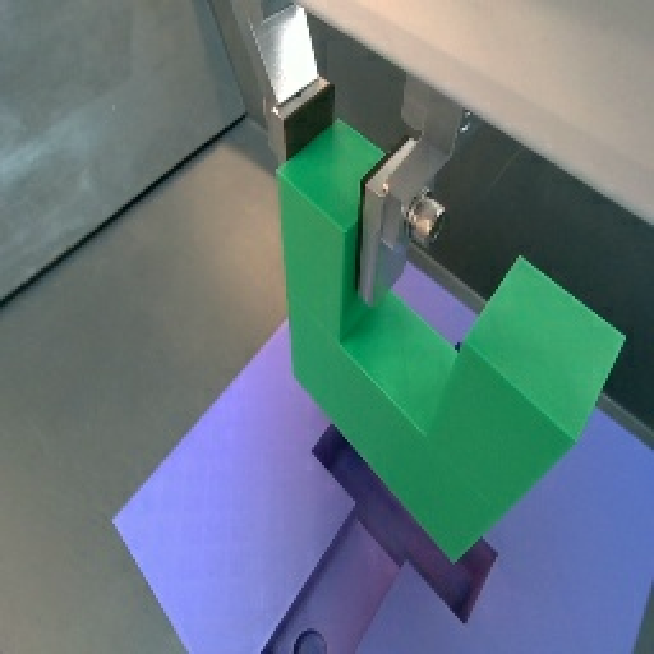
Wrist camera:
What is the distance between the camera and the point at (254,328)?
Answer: 35 centimetres
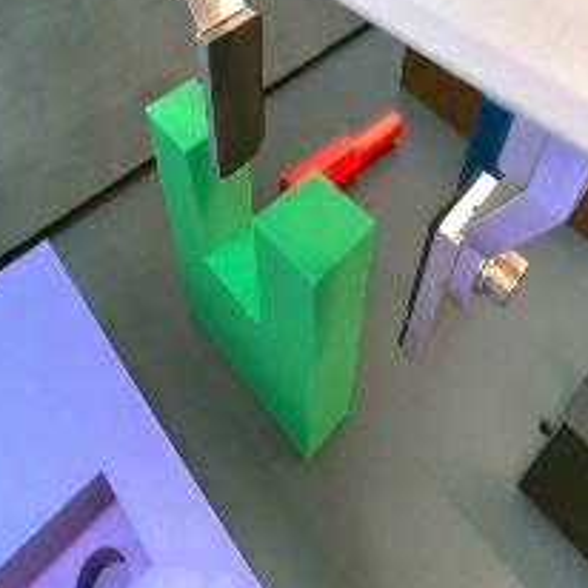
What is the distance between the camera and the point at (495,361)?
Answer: 24 centimetres
